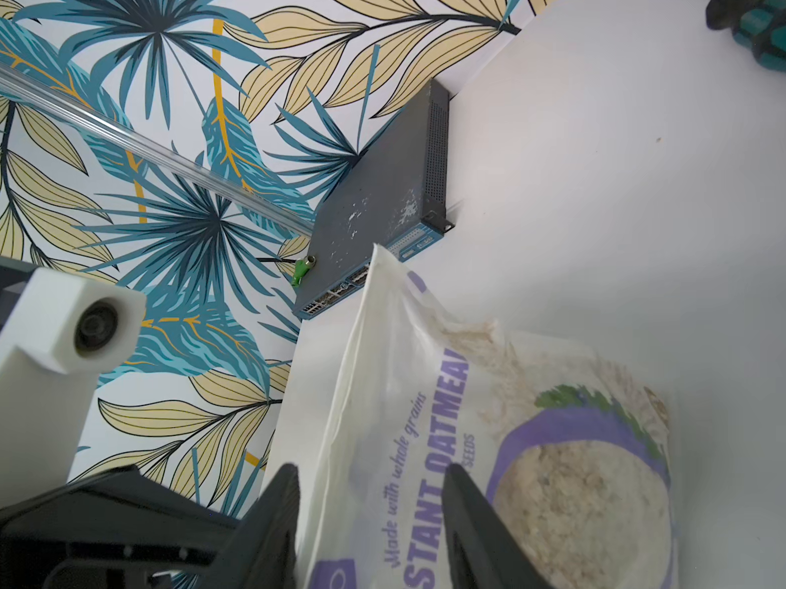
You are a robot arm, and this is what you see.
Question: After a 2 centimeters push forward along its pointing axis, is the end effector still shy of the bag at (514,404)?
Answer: yes

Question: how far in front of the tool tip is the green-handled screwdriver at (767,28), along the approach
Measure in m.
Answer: 0.186 meters

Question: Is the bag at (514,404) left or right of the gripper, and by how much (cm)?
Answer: 5.9 centimeters right

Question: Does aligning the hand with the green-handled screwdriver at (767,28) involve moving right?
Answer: yes

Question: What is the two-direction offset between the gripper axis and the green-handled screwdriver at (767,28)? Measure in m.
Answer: 0.239 meters right, 0.128 meters up

